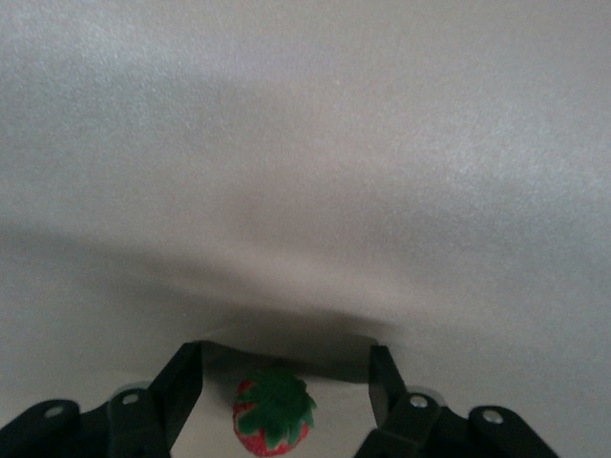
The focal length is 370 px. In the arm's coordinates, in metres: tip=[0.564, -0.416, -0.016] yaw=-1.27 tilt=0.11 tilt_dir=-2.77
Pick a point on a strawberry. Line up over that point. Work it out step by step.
Strawberry: pixel (272, 407)
Where the gripper would land: (285, 372)
Offset right in the image ≈ -0.003 m
Offset up in the image ≈ 0.007 m, after correcting for the viewing angle (in raw pixels, the point is below the landing spot)
Image right, in the arm's axes = (cos(yaw), sin(yaw)) = (cos(-1.27), sin(-1.27)) = (0.296, -0.955)
Image up, in the arm's axes = (-sin(yaw), cos(yaw)) = (0.955, 0.296)
Move = offset right × image right + offset up × image up = -0.003 × (0.296, -0.955) + 0.007 × (0.955, 0.296) = (0.006, 0.005) m
New position = tip + move = (0.564, -0.416) + (0.006, 0.005) = (0.570, -0.411) m
Length of the move = √(0.006² + 0.005²) = 0.008 m
Lined up to begin with (within 0.02 m)? 0.008 < 0.02, so yes
